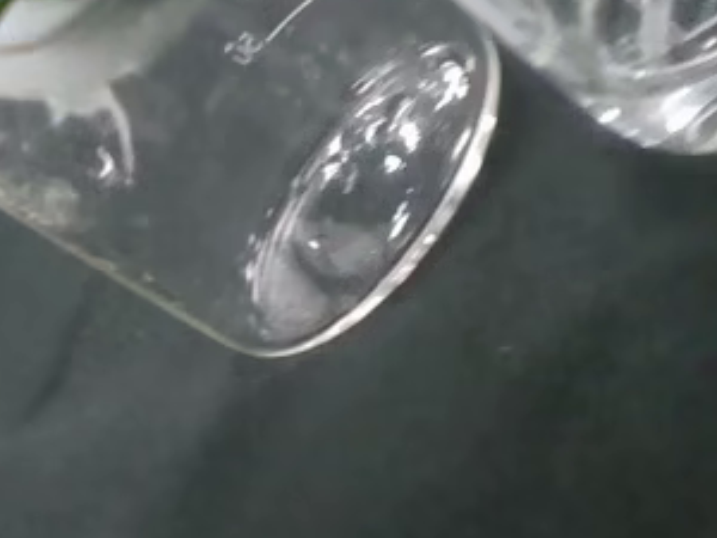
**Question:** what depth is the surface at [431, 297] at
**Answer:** about 192 mm

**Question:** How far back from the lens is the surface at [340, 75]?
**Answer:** about 217 mm

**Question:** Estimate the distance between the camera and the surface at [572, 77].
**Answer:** about 161 mm

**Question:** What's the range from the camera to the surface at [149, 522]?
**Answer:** about 222 mm

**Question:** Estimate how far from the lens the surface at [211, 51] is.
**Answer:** about 205 mm

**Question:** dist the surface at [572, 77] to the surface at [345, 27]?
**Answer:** about 60 mm

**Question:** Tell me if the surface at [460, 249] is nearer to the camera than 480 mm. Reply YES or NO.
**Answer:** YES

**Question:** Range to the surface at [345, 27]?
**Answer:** about 213 mm

